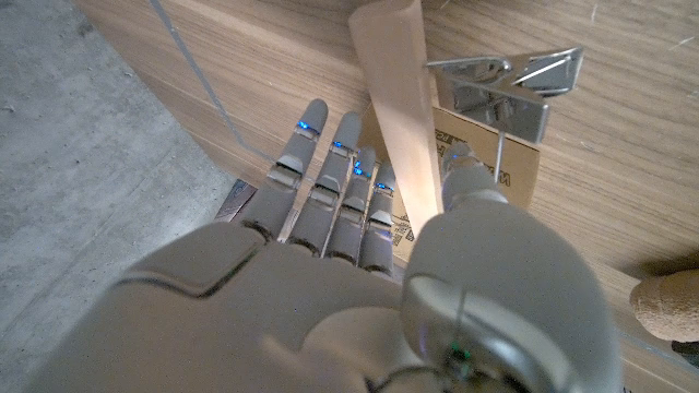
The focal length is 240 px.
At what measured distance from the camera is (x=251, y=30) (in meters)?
0.197

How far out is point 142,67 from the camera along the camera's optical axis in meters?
0.321

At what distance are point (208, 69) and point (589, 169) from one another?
35.1 cm

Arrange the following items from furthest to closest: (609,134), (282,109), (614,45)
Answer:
(282,109)
(609,134)
(614,45)

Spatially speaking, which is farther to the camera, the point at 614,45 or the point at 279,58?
the point at 279,58

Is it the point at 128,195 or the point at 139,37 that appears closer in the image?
the point at 139,37

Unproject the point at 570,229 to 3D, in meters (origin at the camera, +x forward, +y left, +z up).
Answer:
(0.213, -0.190, -0.020)

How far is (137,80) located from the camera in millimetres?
359

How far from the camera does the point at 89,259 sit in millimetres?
524

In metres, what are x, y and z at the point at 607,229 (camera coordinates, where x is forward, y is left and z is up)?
(0.196, -0.204, -0.019)

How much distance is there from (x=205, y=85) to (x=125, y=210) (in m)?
0.459

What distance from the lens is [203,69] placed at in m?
0.266

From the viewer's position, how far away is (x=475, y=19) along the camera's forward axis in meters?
0.128

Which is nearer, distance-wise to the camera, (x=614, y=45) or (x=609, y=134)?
(x=614, y=45)

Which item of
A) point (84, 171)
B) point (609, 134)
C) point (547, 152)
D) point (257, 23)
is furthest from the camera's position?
point (84, 171)

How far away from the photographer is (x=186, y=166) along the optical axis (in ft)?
2.027

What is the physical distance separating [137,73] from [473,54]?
43.5cm

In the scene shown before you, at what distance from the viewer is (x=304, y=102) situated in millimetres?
236

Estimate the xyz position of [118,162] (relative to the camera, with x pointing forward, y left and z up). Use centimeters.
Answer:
(50.7, 49.1, 8.3)

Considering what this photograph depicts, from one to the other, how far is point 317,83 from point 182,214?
693 mm

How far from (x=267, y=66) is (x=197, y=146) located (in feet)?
1.121

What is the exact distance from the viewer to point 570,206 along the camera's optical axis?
0.636ft

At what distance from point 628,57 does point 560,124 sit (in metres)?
0.040
